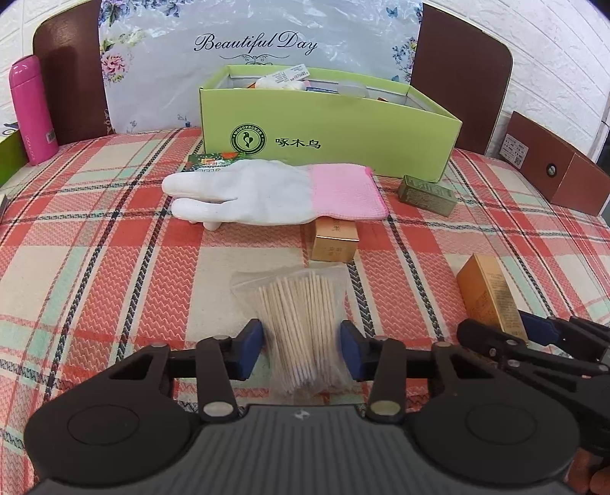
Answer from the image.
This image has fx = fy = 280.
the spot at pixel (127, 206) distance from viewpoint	23 centimeters
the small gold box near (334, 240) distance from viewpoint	19 centimeters
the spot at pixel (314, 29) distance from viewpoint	30 centimeters
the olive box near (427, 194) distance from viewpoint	26 centimeters
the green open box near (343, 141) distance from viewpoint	27 centimeters
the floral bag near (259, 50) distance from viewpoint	32 centimeters
